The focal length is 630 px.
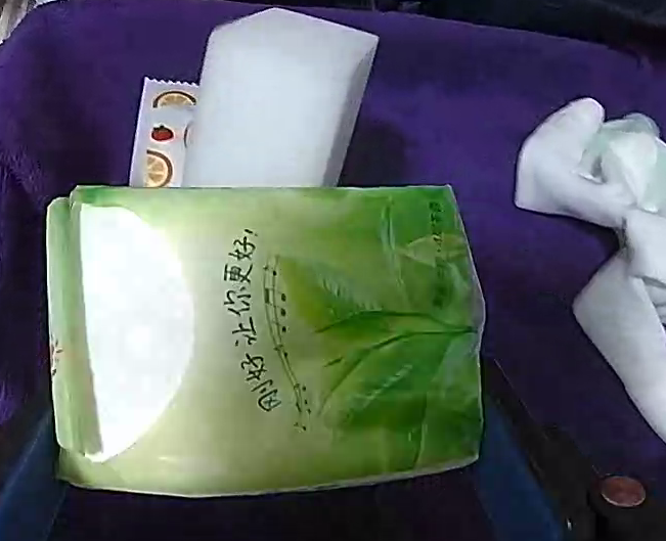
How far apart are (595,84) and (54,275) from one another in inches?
10.27

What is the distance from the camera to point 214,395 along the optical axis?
9.6 cm

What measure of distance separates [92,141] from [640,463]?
0.214 meters

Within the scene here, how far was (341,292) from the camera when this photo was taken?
0.347ft

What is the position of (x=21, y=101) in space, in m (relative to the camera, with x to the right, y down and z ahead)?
(-0.097, -0.051, 0.173)

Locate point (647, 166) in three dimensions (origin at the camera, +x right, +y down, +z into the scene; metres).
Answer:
(0.123, -0.037, 0.221)

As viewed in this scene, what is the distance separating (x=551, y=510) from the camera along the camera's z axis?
79 mm

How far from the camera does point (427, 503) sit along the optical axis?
0.513 ft

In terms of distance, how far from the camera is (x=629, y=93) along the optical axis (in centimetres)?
27.8

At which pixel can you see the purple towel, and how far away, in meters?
[485, 127], 0.257 meters

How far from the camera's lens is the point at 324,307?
0.342ft

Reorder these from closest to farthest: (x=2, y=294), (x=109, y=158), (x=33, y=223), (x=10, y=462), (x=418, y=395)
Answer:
1. (x=10, y=462)
2. (x=418, y=395)
3. (x=2, y=294)
4. (x=33, y=223)
5. (x=109, y=158)

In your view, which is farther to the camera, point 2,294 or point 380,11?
point 380,11

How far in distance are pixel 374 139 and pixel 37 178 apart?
5.07 inches

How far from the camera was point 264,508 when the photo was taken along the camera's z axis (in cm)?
14.9

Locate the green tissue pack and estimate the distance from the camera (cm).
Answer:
(266, 336), 10.0 cm

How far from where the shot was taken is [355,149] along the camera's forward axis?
0.771ft

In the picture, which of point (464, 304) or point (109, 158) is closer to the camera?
point (464, 304)
